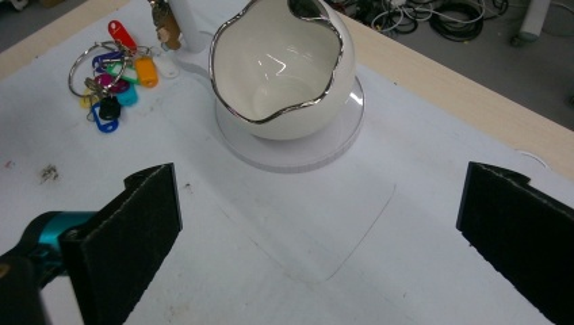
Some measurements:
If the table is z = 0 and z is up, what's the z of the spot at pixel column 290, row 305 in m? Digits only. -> 0.000
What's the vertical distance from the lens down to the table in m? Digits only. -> 0.277
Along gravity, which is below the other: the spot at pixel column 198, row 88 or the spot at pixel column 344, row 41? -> spot at pixel column 198, row 88
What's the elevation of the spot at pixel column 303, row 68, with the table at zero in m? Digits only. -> 0.041
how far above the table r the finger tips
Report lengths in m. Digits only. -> 0.173
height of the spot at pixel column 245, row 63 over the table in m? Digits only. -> 0.051
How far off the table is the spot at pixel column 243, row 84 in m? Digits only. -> 0.038
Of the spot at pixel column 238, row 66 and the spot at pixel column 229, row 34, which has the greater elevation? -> spot at pixel column 229, row 34
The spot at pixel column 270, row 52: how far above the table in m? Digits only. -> 0.051
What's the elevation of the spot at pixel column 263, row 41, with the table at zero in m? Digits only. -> 0.063
